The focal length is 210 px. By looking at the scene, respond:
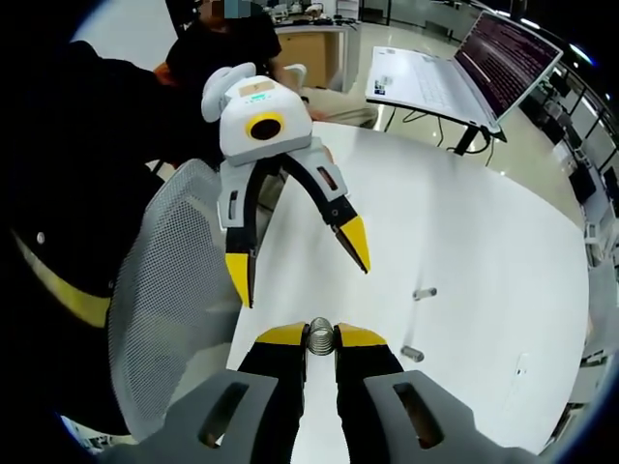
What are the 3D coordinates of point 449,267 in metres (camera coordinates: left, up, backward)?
(-0.225, -0.053, -0.298)

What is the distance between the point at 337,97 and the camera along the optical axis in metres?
0.731

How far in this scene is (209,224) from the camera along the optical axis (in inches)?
10.30

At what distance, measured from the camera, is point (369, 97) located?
0.908 feet

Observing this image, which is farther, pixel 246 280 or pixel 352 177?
pixel 352 177

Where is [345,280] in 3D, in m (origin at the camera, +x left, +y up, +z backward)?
(-0.042, -0.067, -0.303)

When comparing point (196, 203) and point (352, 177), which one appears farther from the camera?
point (352, 177)

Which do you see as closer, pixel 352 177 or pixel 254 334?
pixel 254 334

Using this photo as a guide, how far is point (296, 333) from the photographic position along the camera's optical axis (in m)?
0.097

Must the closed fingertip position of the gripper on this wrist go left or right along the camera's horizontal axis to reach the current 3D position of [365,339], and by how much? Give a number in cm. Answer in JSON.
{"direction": "right", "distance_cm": 1.8}

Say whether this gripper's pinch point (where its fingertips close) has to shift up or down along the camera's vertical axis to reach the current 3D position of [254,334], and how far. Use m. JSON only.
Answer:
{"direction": "down", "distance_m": 0.089}

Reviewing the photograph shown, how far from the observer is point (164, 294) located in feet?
0.692

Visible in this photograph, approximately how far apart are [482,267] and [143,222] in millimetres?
534

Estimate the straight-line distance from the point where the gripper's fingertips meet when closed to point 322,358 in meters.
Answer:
0.178

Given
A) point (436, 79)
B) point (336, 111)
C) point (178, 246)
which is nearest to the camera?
point (178, 246)

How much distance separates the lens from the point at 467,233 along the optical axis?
31.7 cm

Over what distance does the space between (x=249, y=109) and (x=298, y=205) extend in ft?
0.808

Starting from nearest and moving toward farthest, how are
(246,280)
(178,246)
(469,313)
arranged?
(246,280) < (178,246) < (469,313)

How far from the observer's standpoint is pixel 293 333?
0.318 feet

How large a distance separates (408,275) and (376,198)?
0.474ft

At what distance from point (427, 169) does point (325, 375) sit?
0.427 meters

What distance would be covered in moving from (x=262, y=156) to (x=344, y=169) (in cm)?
24.6

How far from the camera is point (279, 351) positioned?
0.256 feet

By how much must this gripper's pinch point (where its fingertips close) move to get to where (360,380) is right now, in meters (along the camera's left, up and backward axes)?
(-0.011, 0.011, 0.068)

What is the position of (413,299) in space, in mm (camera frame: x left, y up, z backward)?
(-149, -97, -284)

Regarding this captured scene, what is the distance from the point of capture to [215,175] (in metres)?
0.245

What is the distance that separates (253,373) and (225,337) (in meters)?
0.311
